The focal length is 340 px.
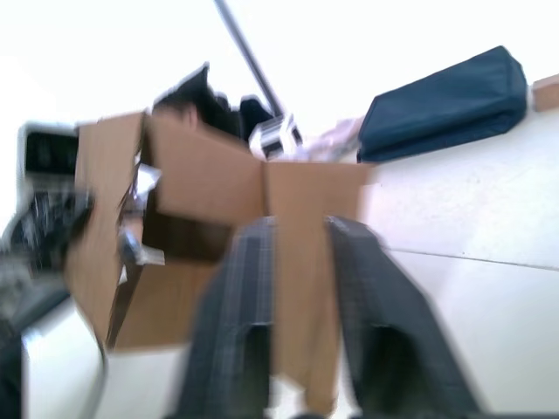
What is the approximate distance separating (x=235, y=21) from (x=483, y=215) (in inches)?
39.78

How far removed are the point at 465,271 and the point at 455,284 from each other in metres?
0.015

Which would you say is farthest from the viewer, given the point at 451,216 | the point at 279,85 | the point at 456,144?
the point at 279,85

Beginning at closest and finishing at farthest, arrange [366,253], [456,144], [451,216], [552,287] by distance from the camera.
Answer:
[366,253]
[552,287]
[451,216]
[456,144]

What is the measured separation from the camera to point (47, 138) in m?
0.225

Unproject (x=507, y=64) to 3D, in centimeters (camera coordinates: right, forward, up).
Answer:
(31.0, 45.6, 19.1)

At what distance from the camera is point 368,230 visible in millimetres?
84

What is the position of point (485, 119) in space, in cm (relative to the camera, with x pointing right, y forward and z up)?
(26.2, 42.7, 10.9)

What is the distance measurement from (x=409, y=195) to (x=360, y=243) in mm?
357

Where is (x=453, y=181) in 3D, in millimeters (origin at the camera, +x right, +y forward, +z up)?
(199, 383, 28)

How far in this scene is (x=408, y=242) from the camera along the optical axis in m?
0.336

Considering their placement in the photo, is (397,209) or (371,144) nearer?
(397,209)

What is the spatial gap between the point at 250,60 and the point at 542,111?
0.884m

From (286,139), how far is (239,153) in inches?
27.64

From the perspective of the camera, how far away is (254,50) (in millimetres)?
1085

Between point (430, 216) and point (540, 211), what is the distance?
95 mm

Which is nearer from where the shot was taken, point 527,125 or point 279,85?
point 527,125

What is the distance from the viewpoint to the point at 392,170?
49.1 centimetres

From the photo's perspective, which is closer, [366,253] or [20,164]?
[366,253]

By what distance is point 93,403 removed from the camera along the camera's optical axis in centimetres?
38.2

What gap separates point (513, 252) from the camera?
25.8 centimetres

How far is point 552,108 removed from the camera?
1.310 ft

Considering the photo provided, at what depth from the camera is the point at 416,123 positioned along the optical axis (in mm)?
476
